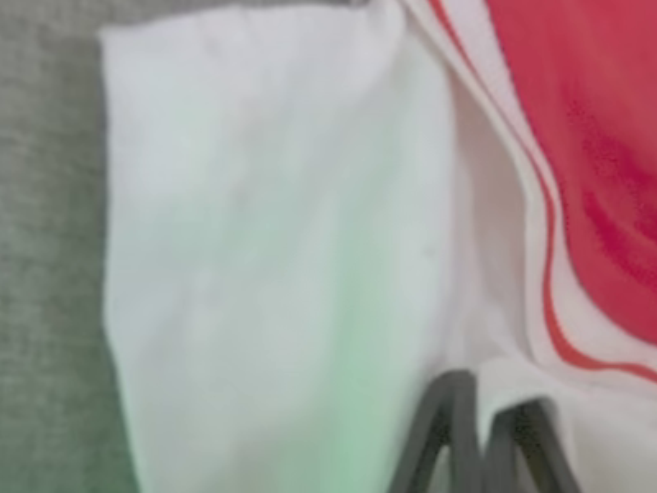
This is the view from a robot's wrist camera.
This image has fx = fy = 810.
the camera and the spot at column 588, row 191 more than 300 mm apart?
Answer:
Nope
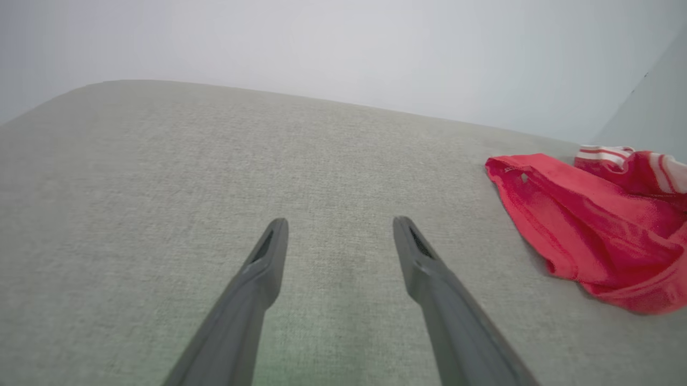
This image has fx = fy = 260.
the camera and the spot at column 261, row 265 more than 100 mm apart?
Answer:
Nope
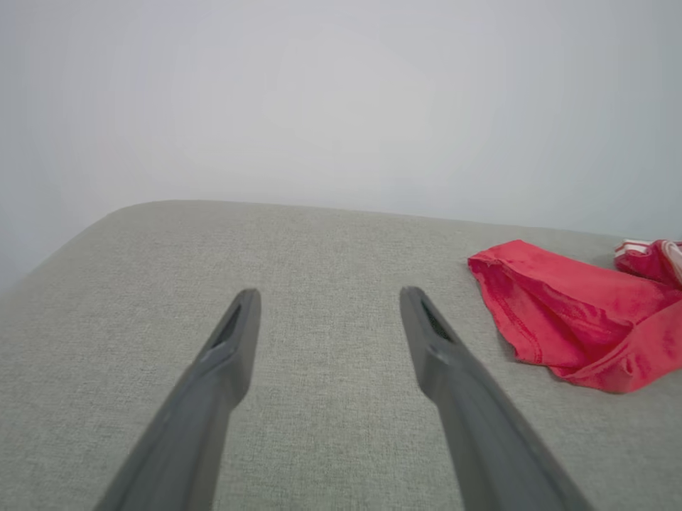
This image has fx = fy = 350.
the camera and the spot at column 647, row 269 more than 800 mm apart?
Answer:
Nope
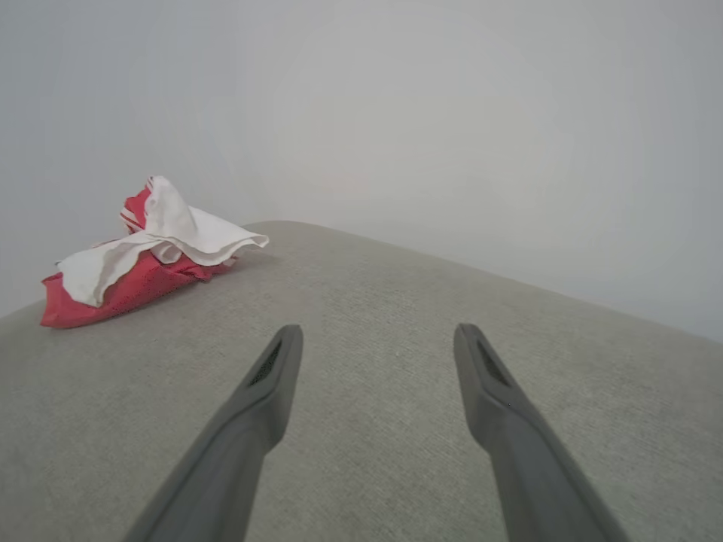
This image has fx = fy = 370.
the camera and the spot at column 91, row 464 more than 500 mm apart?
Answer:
Nope
